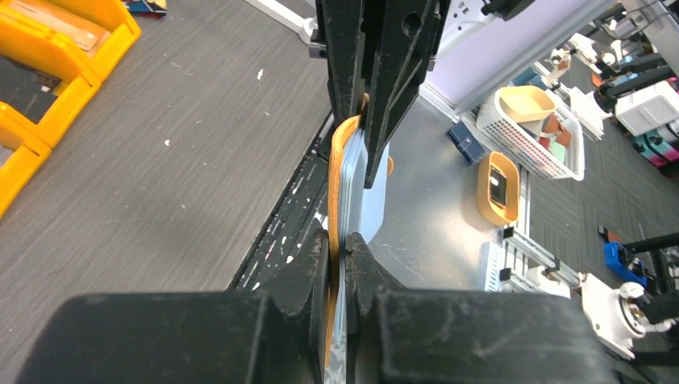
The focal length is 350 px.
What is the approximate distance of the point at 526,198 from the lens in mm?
935

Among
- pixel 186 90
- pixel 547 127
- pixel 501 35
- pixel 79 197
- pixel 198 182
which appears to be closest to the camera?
pixel 79 197

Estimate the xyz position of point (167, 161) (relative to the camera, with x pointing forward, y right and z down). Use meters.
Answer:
(0.516, -0.257, -0.050)

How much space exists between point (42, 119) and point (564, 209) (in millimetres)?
3240

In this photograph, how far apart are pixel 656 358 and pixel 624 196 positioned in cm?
240.7

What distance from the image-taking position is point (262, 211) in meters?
0.558

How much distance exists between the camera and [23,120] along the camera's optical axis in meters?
0.390

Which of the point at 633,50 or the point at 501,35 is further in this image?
the point at 633,50

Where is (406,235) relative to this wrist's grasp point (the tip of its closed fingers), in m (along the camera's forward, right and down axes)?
(0.534, 0.135, 0.064)

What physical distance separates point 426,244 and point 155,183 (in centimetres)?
50.0

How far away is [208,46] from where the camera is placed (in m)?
0.631

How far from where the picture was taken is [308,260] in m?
0.102

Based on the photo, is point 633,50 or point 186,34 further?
point 633,50

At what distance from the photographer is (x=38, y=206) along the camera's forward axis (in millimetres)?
419

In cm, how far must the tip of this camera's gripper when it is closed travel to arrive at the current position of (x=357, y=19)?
9.8

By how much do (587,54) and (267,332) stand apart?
4.763 feet

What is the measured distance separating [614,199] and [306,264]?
165.09 inches

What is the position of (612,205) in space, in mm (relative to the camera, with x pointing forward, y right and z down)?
(3246, 2588, 104)

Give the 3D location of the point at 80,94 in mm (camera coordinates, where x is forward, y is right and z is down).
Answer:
(457, -346, -133)

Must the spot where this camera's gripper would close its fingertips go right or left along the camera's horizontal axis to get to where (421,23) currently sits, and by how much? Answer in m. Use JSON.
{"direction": "right", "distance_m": 0.039}

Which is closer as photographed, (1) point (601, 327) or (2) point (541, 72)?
(1) point (601, 327)

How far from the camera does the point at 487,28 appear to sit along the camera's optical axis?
0.752 meters

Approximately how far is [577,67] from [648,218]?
332.6 centimetres

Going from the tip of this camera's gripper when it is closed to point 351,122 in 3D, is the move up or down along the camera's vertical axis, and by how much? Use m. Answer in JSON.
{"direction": "up", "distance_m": 0.050}

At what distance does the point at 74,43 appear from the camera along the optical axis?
43.9 cm

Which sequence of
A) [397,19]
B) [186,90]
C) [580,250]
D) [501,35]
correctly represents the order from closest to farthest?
[397,19]
[186,90]
[501,35]
[580,250]

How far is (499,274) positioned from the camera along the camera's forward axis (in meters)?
0.770
